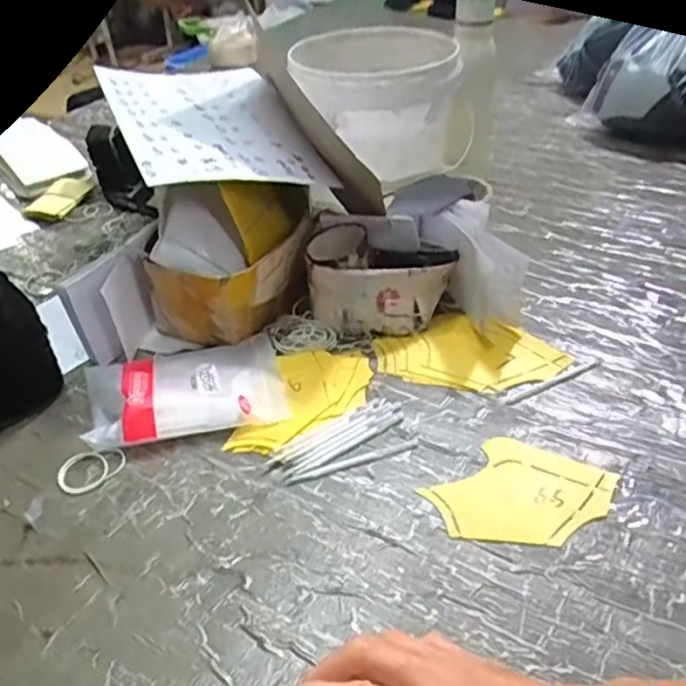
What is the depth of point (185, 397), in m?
0.60
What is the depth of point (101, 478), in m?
0.55
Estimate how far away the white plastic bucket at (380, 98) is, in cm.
83.1
